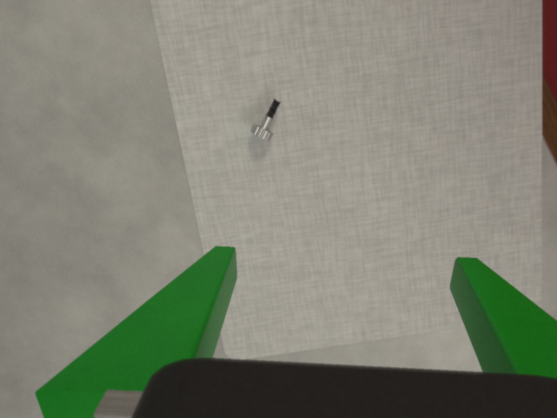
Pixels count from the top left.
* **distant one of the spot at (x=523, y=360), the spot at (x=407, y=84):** spot at (x=407, y=84)
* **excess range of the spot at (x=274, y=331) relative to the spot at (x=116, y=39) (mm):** 49
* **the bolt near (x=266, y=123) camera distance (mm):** 281
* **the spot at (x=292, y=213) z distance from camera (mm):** 306
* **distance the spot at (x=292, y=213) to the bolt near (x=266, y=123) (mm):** 66
